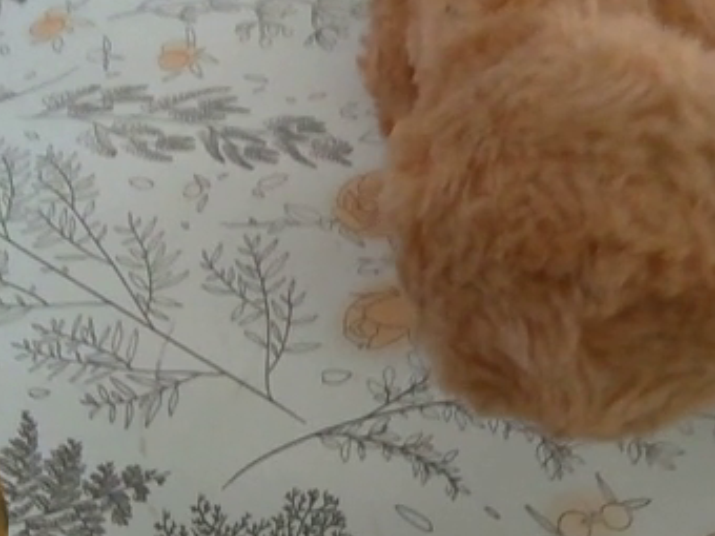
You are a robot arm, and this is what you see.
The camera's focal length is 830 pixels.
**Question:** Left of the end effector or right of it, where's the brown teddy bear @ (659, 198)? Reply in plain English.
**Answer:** With the gripper as reference, the brown teddy bear @ (659, 198) sits to the right.

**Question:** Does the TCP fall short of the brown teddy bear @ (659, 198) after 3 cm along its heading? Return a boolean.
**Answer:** false

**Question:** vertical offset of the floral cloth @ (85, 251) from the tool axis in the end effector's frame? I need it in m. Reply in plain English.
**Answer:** The up/down move of the end effector in its own frame that lines it up with the floral cloth @ (85, 251) is 0.05 m down.

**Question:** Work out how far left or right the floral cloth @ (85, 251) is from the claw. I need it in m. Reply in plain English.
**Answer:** Centering the tool tip on the floral cloth @ (85, 251) calls for a sideways translation of 0.09 m left.

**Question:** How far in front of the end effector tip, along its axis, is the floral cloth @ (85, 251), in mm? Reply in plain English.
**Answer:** The along-axis distance from the fingertips to the floral cloth @ (85, 251) works out to 130 mm.

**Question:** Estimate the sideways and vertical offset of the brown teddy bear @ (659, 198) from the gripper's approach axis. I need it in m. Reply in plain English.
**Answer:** The alignment correction needed for the brown teddy bear @ (659, 198) in the gripper frame is 0.03 m right and 0.03 m up.

